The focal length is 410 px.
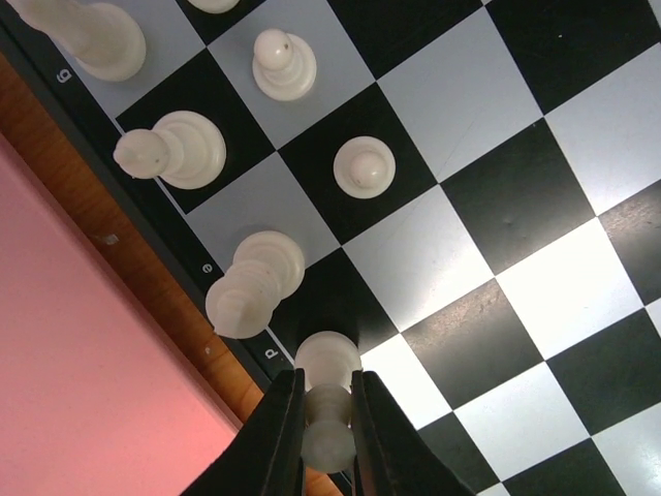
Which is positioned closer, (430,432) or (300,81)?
(300,81)

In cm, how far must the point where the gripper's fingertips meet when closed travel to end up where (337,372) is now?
1.2

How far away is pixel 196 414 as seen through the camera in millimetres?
144

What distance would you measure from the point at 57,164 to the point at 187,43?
62 millimetres

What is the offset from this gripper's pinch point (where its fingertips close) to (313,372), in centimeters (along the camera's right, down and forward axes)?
(-0.4, -0.2, 1.1)

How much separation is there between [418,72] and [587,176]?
53 mm

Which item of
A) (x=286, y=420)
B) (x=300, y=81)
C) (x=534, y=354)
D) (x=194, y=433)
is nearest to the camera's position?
(x=286, y=420)

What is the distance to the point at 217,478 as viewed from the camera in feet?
0.17

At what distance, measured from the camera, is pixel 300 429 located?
0.267 feet

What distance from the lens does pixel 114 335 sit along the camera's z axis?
13.8 centimetres

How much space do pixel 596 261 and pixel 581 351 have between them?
0.091 feet

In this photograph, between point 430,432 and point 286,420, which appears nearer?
point 286,420

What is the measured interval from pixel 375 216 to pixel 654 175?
7.5 cm

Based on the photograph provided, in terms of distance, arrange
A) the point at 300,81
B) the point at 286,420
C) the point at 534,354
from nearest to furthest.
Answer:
the point at 286,420
the point at 300,81
the point at 534,354

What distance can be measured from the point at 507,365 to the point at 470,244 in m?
0.04

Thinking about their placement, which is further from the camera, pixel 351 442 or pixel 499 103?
pixel 499 103

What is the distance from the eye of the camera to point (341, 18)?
0.10m

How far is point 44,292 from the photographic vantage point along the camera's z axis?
0.14 metres

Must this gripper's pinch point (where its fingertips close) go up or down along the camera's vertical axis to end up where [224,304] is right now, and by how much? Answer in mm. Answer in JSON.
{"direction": "up", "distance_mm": 24}

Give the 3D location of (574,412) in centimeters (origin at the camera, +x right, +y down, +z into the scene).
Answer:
(7.7, 5.0, 12.4)

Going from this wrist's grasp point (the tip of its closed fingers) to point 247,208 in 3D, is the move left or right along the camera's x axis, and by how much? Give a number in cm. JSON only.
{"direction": "left", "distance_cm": 2.3}

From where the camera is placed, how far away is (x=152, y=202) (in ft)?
0.37

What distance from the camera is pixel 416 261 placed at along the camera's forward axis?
0.375ft

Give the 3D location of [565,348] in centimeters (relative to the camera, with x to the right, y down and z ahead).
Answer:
(7.1, 2.9, 11.9)

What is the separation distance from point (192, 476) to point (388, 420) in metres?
0.12

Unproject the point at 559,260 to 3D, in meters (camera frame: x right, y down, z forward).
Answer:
(0.065, 0.003, 0.113)

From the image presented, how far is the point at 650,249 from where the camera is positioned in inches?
4.37
